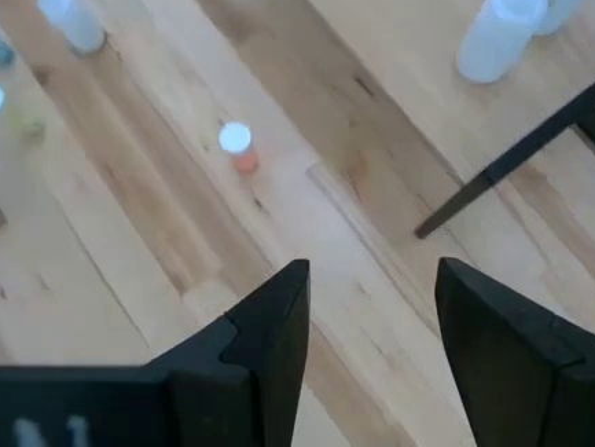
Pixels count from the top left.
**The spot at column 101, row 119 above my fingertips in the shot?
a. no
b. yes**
b.

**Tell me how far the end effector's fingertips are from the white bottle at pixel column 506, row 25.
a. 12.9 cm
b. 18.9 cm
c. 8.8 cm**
b.

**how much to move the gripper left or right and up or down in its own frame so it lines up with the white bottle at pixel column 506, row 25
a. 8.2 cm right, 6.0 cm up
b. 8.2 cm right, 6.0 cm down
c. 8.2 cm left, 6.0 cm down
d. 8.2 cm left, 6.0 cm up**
a.

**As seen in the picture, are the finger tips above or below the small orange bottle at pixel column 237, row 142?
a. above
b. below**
b.

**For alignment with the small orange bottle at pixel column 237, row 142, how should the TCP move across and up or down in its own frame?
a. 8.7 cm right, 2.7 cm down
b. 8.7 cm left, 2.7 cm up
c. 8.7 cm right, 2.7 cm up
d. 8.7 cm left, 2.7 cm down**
d.

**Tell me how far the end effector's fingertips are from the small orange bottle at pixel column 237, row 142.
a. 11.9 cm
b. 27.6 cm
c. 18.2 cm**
b.

